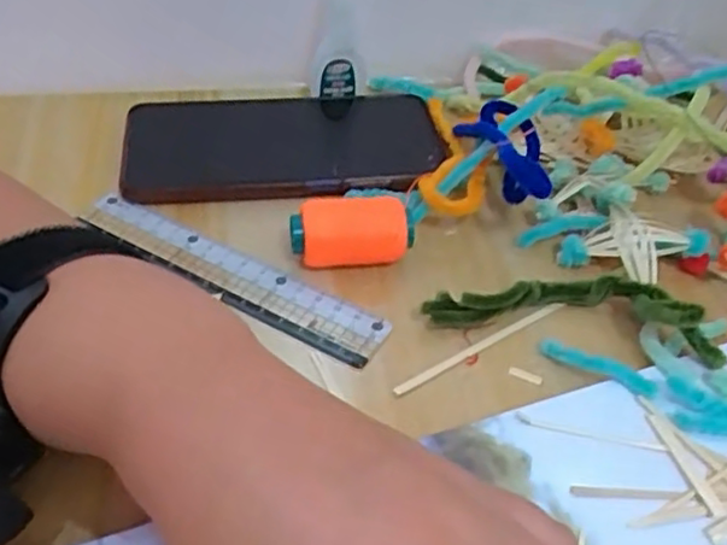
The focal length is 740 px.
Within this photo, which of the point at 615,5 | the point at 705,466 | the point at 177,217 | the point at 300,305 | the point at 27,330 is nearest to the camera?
the point at 27,330

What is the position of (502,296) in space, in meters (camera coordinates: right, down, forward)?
(0.060, 0.010, 0.323)

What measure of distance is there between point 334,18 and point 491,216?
0.144 metres

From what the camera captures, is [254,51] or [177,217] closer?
[177,217]

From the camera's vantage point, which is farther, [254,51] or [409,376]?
[254,51]

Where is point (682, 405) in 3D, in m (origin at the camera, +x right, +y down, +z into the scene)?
(0.122, 0.051, 0.285)

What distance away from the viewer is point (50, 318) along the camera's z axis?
0.224m

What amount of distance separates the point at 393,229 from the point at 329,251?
0.030 m

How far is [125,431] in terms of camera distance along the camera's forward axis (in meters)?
0.207

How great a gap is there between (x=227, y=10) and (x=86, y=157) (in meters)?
0.132

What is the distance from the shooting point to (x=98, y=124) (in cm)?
42.9

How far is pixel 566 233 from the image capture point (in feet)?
1.179

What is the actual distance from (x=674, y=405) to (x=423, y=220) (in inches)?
5.65

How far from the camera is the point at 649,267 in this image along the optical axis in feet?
1.134

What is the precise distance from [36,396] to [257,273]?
133 millimetres

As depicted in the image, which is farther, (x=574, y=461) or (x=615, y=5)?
(x=615, y=5)

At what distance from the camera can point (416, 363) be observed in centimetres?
30.8

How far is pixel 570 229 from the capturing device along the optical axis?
1.179 feet

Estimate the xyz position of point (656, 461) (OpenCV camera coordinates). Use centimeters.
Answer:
(10.7, 6.9, 27.2)

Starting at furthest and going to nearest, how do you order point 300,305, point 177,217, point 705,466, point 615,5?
point 615,5 > point 177,217 > point 300,305 > point 705,466

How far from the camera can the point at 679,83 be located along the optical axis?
384 mm

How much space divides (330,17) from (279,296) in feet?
0.587

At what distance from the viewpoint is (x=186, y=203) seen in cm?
36.5
